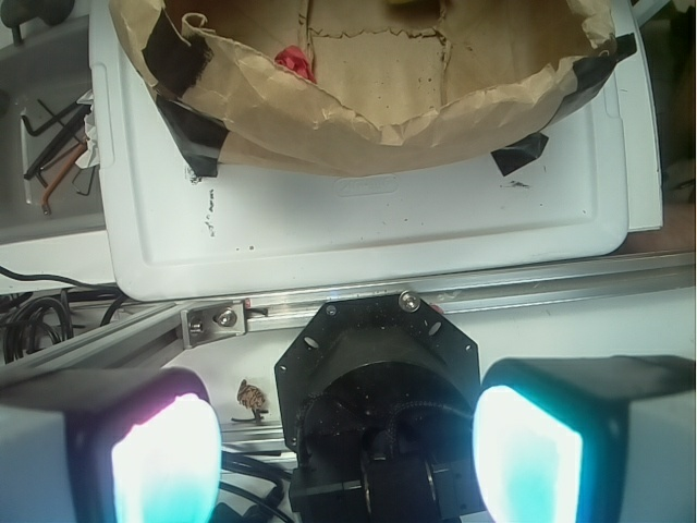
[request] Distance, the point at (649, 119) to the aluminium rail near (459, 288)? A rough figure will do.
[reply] 22 centimeters.
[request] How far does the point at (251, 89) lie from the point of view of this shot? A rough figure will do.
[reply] 16 centimeters.
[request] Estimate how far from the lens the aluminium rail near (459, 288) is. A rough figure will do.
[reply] 29 centimeters.
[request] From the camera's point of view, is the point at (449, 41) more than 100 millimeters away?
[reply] Yes.
